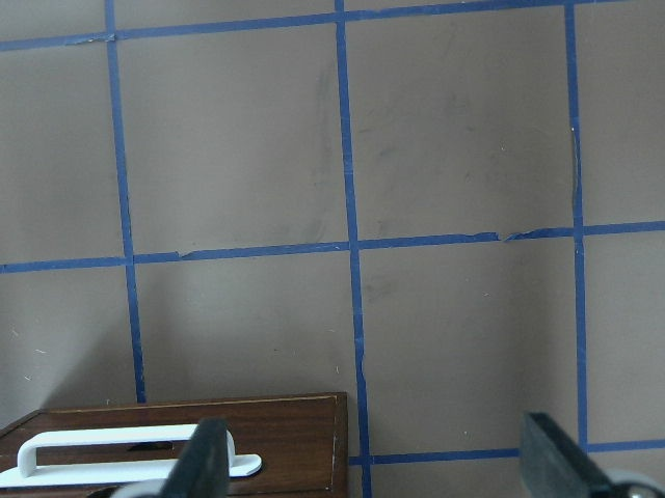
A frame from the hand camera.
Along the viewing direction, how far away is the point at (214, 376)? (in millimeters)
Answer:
526 mm
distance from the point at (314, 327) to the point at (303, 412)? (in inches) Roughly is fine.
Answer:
3 in
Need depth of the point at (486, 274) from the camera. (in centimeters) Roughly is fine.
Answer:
51 cm
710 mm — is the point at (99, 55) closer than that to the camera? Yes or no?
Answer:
yes
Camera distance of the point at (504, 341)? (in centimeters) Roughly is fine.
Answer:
51 cm
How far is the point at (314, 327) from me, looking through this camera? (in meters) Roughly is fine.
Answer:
0.52 m
